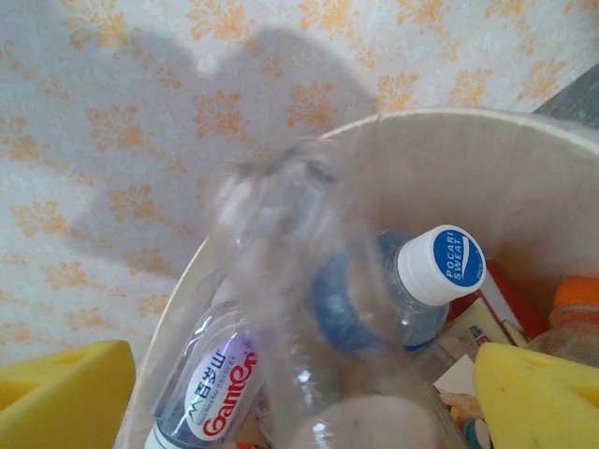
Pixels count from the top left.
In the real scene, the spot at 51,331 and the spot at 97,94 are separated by 37 cm, point to point.
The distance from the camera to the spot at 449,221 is 23 cm.
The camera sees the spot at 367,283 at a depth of 17 cm.
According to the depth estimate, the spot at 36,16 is 27 cm from the camera.
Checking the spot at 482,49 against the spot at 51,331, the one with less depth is the spot at 482,49.
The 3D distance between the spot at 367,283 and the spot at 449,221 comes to 9 cm.
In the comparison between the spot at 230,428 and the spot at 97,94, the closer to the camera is the spot at 230,428.
